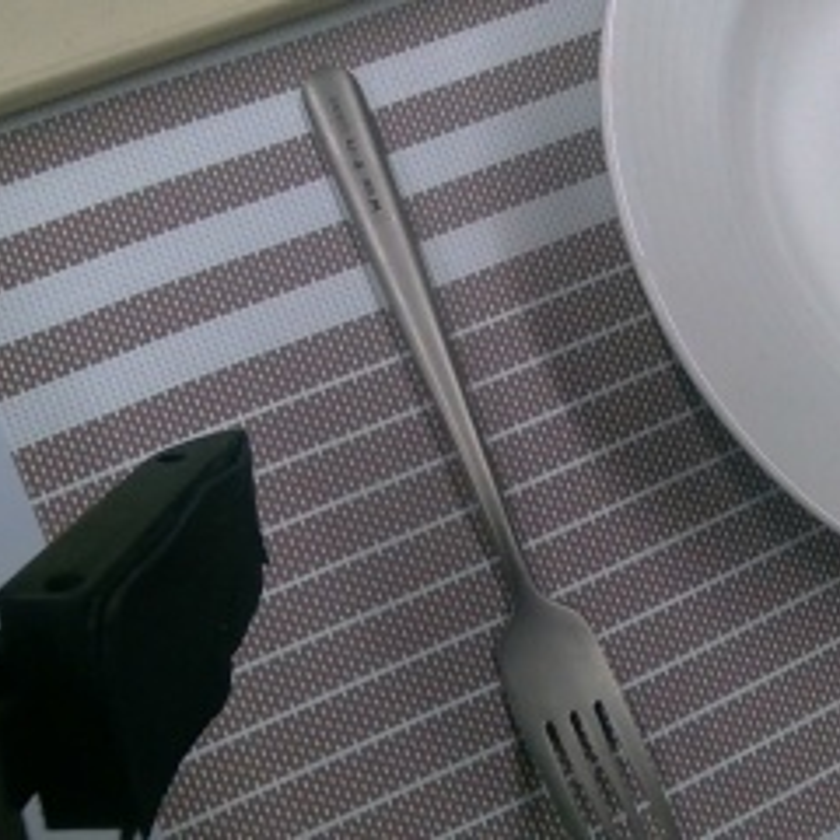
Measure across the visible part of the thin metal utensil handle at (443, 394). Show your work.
Physical size ~ 12.8 cm
Endpoints: (322, 70), (520, 598)
Apparent size = sqrt((520 - 322)**2 + (598 - 70)**2) = 564 px
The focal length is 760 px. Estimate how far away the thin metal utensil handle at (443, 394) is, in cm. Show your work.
Distance from the camera = focal length * physical size / apparent size = 760 * 12.8 / 564 = 17.2 cm
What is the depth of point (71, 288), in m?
0.166
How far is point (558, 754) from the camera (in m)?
0.170
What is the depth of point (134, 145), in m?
0.170
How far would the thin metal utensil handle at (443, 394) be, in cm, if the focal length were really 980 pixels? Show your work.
Distance from the camera = focal length * physical size / apparent size = 980 * 12.8 / 564 = 22.2 cm
